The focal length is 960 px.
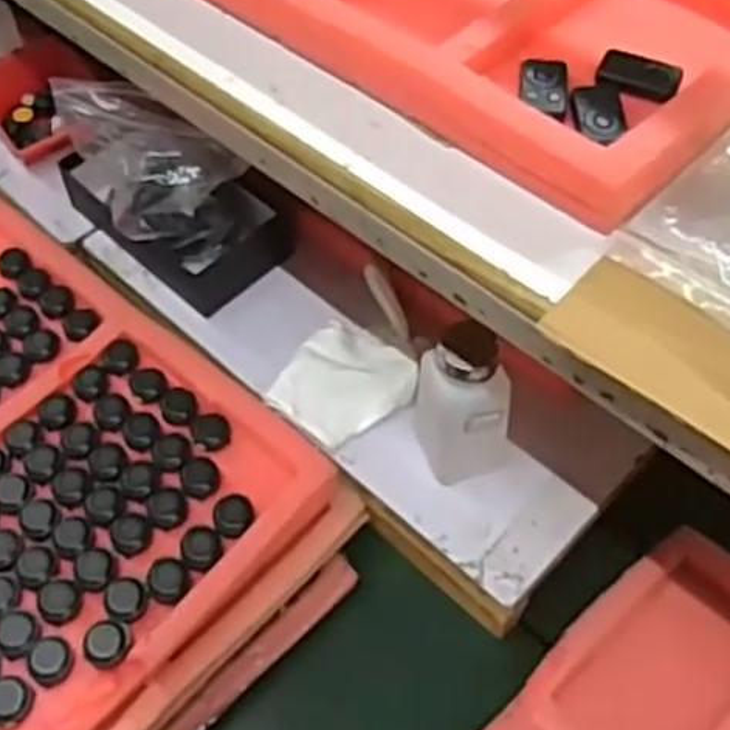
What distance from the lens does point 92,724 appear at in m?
0.62

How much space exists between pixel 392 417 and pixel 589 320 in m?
0.31

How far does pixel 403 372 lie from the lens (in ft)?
2.51

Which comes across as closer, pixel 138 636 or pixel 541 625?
pixel 138 636

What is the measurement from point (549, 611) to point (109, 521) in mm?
327

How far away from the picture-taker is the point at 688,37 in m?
0.52

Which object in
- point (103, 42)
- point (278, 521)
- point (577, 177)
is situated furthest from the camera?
point (278, 521)

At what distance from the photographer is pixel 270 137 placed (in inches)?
21.51

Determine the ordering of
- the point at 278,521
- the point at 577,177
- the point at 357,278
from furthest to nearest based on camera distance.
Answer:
the point at 357,278 → the point at 278,521 → the point at 577,177

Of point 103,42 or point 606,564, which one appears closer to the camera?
point 103,42

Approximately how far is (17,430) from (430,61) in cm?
43.2

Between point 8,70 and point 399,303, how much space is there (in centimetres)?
48.0

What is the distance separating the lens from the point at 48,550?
26.37 inches

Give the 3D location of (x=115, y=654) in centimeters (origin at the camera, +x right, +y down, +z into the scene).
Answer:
(-16.4, 18.6, 62.9)

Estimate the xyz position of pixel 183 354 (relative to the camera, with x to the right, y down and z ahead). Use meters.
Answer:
(-0.148, -0.010, 0.767)

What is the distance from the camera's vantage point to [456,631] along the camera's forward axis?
2.408 feet

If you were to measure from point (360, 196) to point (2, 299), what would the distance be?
0.42m

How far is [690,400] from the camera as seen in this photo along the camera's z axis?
429 mm

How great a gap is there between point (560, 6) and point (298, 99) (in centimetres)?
15.8

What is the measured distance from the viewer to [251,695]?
69.9 cm

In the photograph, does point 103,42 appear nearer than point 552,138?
No

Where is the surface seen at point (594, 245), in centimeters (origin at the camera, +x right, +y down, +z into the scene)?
(11.1, -6.0, 47.7)

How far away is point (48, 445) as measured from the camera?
72.1cm
